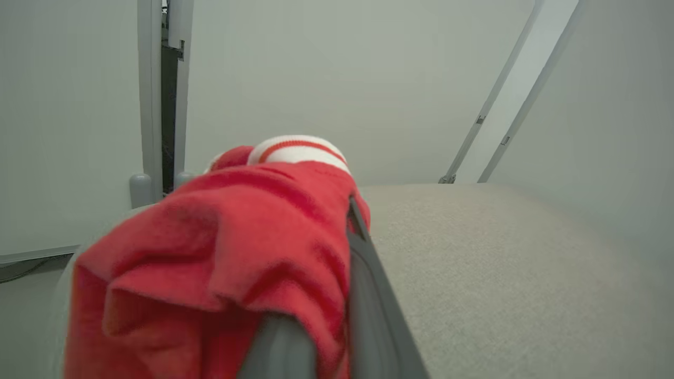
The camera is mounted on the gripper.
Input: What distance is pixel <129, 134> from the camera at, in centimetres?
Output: It's 45.3 centimetres away.
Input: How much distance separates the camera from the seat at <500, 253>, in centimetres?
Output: Its depth is about 34.8 centimetres.
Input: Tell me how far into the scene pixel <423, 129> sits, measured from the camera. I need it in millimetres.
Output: Somewhere near 884 millimetres.
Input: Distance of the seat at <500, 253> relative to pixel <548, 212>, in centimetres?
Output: Close to 30.1 centimetres.
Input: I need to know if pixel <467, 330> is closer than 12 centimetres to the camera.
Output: No.
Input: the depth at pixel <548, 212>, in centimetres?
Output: Looks like 53.6 centimetres.
